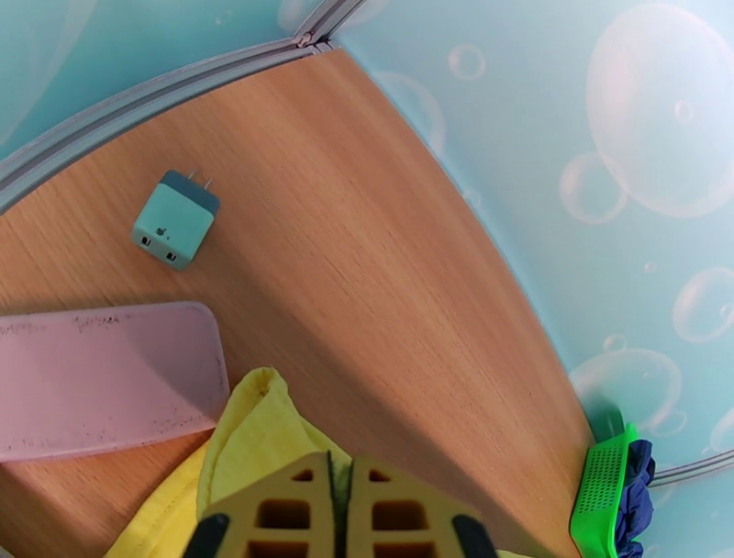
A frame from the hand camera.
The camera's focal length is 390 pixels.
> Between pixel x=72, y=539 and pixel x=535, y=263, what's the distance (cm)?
About 62 centimetres.
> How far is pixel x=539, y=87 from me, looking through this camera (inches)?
It's roughly 15 inches from the lens.
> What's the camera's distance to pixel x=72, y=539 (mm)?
About 124 millimetres from the camera.
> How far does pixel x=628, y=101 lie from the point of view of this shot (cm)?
It's about 33 centimetres away.
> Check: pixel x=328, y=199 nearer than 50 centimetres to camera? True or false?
true
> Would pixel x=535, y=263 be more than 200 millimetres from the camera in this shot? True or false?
true
